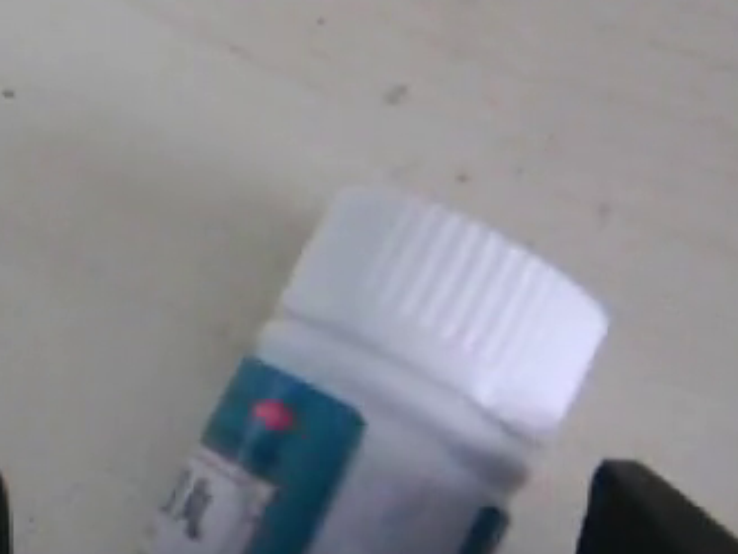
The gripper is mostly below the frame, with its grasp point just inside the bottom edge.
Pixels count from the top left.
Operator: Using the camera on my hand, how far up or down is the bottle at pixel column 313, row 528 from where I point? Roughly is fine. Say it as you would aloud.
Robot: up by one centimetre
